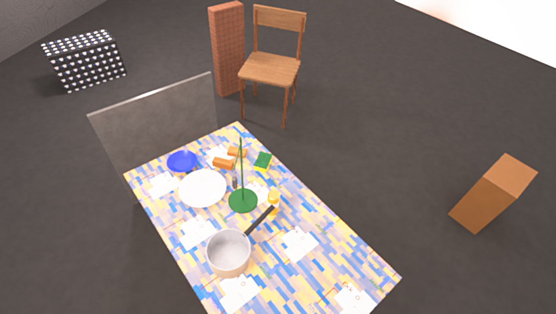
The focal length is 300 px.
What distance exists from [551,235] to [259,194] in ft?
7.025

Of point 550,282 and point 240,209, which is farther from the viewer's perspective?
point 550,282

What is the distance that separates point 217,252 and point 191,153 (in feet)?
1.855

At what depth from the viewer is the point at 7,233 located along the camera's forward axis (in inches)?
73.15

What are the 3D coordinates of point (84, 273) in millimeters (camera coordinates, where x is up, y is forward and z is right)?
(-675, 1728, -1117)

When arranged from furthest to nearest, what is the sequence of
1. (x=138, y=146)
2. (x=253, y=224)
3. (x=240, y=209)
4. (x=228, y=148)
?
(x=138, y=146)
(x=228, y=148)
(x=240, y=209)
(x=253, y=224)

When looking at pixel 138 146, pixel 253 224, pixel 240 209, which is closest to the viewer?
pixel 253 224

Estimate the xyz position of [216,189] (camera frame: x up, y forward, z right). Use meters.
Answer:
(-0.156, 1.438, -0.294)

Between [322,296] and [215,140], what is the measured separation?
96.1 centimetres

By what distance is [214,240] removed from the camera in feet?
3.971

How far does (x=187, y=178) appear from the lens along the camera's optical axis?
145.9cm

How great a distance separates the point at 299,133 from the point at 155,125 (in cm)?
125.6

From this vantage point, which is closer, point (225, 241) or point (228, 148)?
point (225, 241)

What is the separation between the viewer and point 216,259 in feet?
3.974

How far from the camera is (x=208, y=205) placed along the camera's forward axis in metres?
1.364

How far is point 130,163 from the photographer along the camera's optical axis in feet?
5.950

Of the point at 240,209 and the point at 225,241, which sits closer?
the point at 225,241

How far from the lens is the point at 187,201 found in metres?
1.376

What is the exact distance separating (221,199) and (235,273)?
377mm

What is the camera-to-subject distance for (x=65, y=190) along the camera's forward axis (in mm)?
2091

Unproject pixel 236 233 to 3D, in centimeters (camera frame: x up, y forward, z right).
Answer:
(-31.5, 122.6, -17.0)

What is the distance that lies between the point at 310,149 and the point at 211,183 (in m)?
1.219

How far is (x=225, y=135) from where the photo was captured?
1.692 metres
